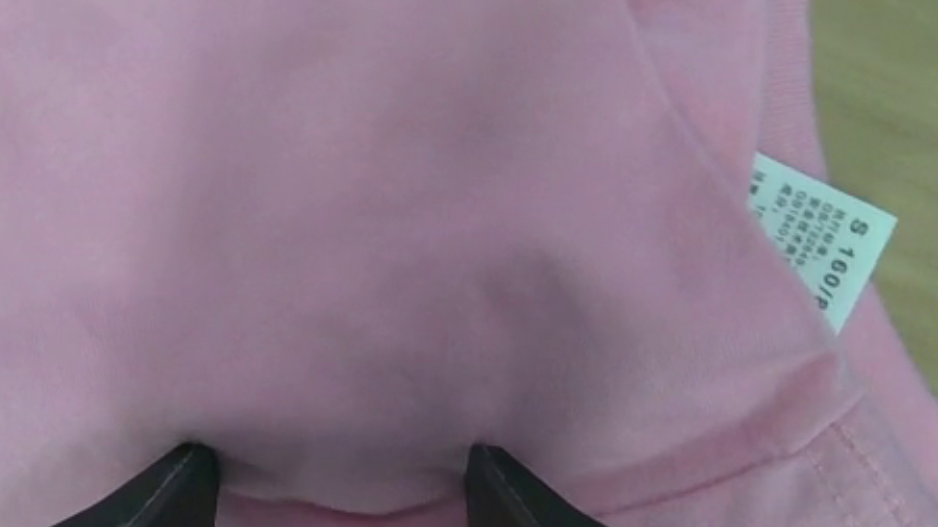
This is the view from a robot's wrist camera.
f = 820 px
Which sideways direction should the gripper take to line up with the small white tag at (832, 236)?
Right
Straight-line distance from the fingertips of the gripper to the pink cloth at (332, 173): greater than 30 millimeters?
Yes
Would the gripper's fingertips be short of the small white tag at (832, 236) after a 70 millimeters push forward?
No
